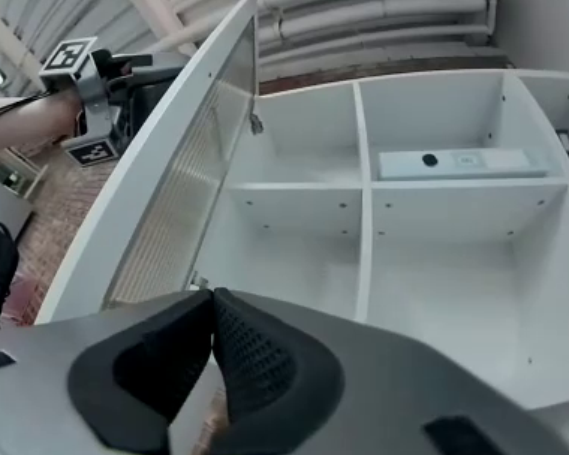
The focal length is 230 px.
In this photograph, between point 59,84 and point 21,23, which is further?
point 21,23

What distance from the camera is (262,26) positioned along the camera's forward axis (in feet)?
2.971

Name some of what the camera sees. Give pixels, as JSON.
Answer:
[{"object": "door", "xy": [180, 168]}, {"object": "white shelves", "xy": [433, 228]}]

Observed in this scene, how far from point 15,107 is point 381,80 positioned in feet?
2.415

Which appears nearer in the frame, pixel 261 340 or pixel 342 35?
pixel 261 340

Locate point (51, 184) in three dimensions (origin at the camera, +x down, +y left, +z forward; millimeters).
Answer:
(-332, 2467, 1580)

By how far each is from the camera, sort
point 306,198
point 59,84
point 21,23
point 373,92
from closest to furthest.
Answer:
point 59,84 → point 306,198 → point 373,92 → point 21,23

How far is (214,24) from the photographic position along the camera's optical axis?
2.731 feet

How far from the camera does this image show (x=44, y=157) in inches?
79.51

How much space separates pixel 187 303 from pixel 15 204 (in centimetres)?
267.1

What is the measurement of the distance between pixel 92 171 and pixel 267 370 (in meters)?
2.082

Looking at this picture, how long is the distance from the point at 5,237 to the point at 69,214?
0.769m

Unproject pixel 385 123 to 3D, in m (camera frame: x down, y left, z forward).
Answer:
(-0.285, -0.311, 0.629)

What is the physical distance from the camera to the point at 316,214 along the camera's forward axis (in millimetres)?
533

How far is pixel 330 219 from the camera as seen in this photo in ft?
1.766

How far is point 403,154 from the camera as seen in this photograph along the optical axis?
1.371 ft

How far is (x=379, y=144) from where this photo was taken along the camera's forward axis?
0.699m

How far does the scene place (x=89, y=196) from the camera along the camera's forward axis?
1.236m
